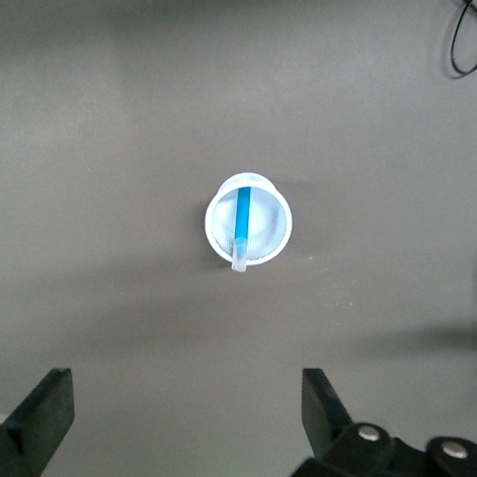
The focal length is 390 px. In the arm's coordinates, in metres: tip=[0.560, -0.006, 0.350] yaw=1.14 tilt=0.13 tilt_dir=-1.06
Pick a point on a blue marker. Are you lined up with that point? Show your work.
Blue marker: at (239, 252)
Where the gripper would land: (211, 246)
Gap right in the picture ~ 0.030 m
Gap up in the picture ~ -0.006 m
Picture right, in the arm's axes = (cos(yaw), sin(yaw)) = (cos(1.14), sin(1.14)) = (0.418, 0.909)
Picture up, in the arm's axes = (-sin(yaw), cos(yaw)) = (-0.909, 0.418)
Move = gap right * picture right + gap up * picture up = 0.030 * (0.418, 0.909) + (-0.006) * (-0.909, 0.418) = (0.018, 0.025) m
New position = tip + move = (0.560, -0.006) + (0.018, 0.025) = (0.578, 0.019) m
Length of the move = sqrt(0.018**2 + 0.025**2) = 0.031 m
Lined up (within 0.02 m)? 0.031 >= 0.02, so no
